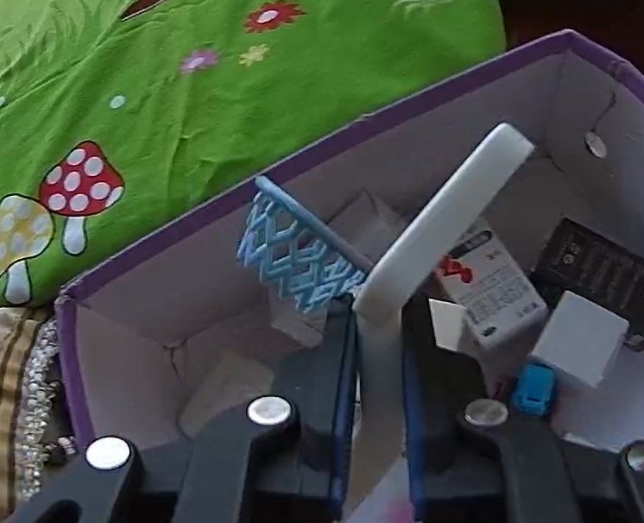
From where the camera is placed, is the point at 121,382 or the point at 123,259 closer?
the point at 123,259

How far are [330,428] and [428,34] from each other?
0.236 meters

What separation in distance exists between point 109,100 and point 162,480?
0.282 meters

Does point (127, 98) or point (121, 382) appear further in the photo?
point (127, 98)

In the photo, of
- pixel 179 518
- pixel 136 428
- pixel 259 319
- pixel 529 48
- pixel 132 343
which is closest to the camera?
pixel 179 518

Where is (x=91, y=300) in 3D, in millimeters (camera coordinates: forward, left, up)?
(252, 117, -23)

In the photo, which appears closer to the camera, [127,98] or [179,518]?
[179,518]

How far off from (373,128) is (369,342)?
0.154 m

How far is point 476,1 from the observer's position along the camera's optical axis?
0.862ft

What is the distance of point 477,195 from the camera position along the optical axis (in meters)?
0.108

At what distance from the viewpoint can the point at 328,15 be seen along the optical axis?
0.284 metres

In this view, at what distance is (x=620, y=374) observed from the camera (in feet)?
0.888

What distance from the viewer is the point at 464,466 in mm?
76

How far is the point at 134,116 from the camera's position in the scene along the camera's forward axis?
289mm

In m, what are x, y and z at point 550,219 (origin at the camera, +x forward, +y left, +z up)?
(0.316, -0.145, 0.024)

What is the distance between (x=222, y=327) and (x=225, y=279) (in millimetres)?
51

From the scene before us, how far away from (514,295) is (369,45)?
15.5 centimetres

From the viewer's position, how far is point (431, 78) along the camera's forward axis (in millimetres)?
249

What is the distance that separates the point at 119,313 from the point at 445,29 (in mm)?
233

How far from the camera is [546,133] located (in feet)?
1.026

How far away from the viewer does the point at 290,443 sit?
0.081 m

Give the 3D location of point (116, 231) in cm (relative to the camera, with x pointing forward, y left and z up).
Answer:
(25.7, 10.5, 1.2)

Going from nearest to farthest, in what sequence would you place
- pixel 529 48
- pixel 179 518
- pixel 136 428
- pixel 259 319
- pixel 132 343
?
pixel 179 518, pixel 529 48, pixel 136 428, pixel 132 343, pixel 259 319
